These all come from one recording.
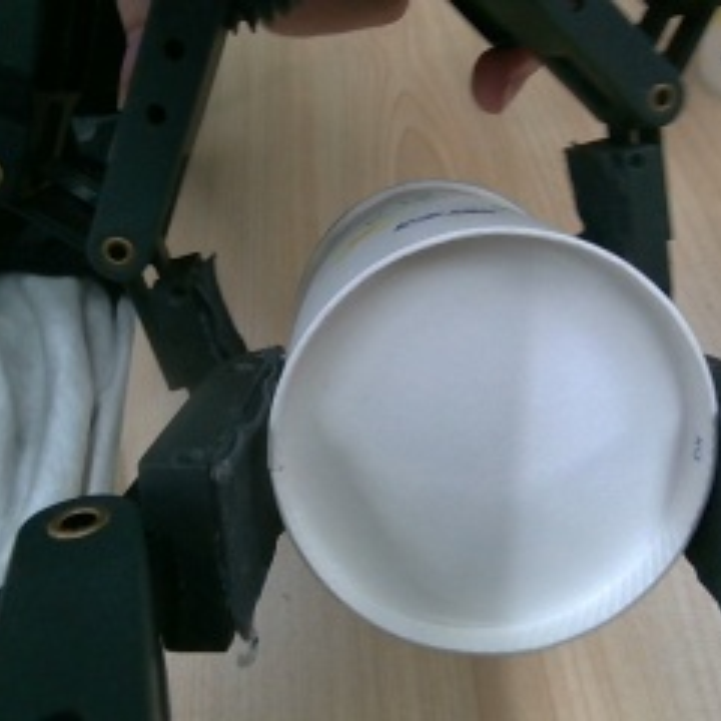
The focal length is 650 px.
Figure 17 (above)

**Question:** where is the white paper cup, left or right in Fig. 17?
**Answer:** right

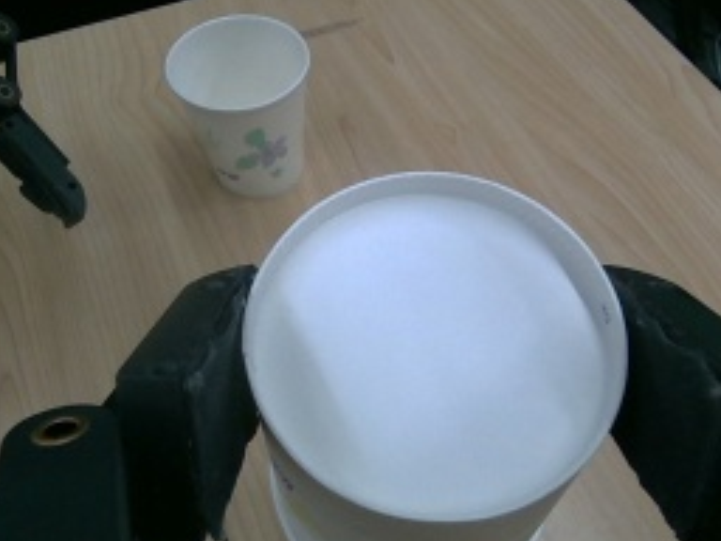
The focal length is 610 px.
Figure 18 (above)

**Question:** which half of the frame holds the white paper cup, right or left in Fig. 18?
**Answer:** left

